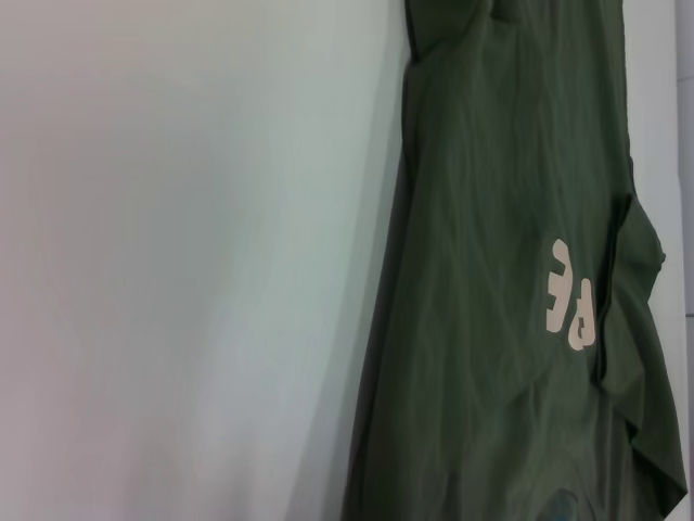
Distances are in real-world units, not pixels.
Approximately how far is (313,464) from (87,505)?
0.249 feet

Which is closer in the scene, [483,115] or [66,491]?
[66,491]

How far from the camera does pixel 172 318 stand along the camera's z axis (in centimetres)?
15.3

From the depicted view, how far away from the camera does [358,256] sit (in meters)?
0.222

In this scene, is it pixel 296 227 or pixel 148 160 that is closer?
pixel 148 160

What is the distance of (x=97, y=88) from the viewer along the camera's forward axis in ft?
0.462

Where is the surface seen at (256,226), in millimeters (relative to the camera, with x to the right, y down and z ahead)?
(-23, -10, 180)

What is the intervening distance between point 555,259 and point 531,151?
0.068 m

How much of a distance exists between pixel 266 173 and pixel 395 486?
10.3 centimetres

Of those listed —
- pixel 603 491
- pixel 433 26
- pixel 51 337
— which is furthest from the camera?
pixel 603 491

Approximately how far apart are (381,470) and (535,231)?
0.181m

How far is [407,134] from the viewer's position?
257 millimetres

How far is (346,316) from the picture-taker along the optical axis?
0.702 ft

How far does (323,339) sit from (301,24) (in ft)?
0.320

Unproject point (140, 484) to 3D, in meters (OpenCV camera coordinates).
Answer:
(-0.043, 0.047, 0.143)

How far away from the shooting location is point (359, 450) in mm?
215

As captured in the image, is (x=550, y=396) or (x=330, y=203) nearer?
(x=330, y=203)

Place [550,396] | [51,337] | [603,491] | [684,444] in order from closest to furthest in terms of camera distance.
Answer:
[51,337], [550,396], [603,491], [684,444]

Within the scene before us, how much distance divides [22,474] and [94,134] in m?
0.068

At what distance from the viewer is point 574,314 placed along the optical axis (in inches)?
16.46

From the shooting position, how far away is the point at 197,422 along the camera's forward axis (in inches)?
6.20

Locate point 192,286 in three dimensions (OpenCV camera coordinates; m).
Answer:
(-0.035, 0.005, 0.159)

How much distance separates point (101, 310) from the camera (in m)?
0.137
